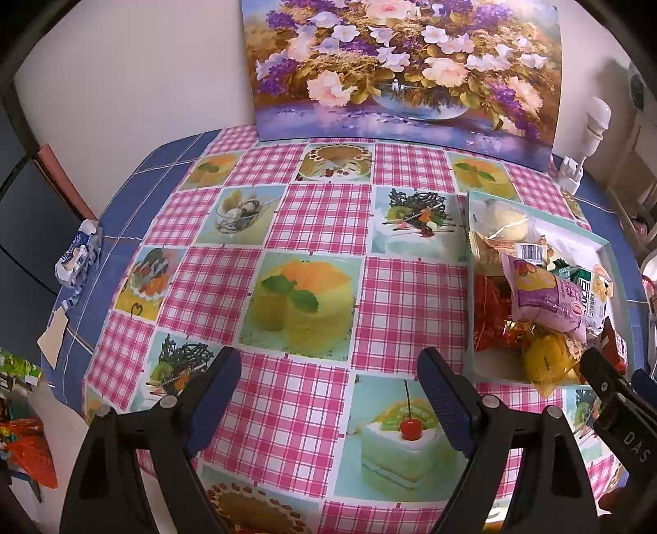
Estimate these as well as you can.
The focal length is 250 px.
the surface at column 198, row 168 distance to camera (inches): 17.6
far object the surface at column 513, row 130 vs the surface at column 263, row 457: surface at column 513, row 130
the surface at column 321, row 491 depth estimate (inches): 6.5
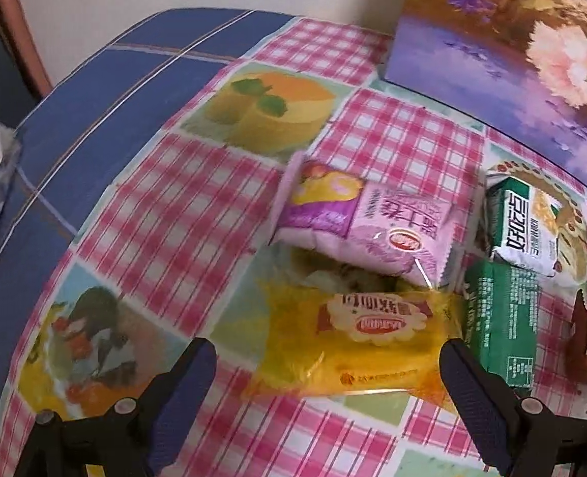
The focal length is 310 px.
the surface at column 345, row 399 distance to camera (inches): 5.8
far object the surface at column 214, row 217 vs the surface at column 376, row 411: surface at column 214, row 217
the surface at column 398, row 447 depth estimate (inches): 5.2
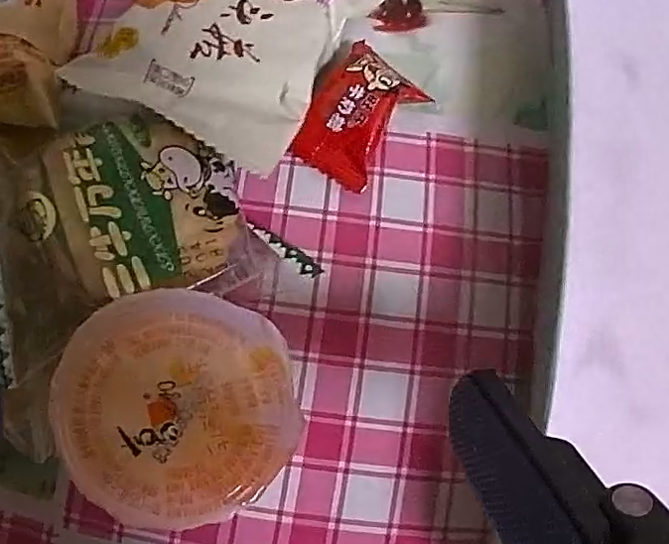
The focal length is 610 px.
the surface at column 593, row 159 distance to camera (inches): 6.9
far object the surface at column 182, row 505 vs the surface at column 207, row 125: surface at column 207, row 125
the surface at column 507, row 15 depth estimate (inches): 7.6
